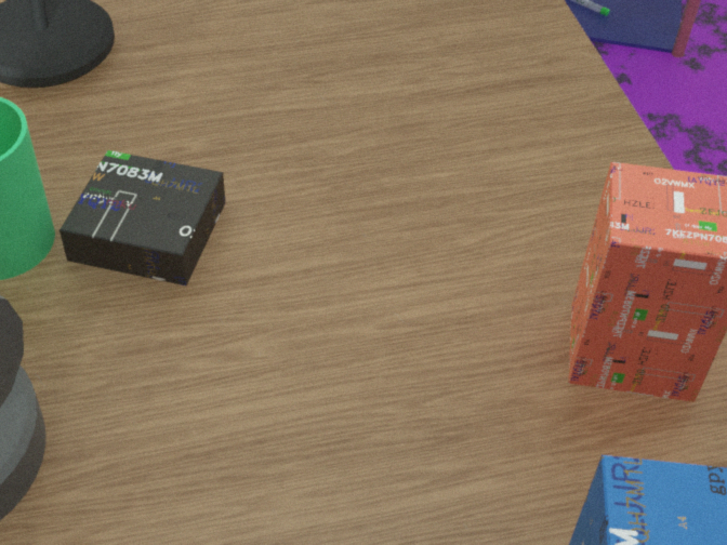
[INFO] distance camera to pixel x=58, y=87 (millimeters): 810
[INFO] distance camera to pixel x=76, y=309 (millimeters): 664
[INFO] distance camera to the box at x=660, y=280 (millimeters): 563
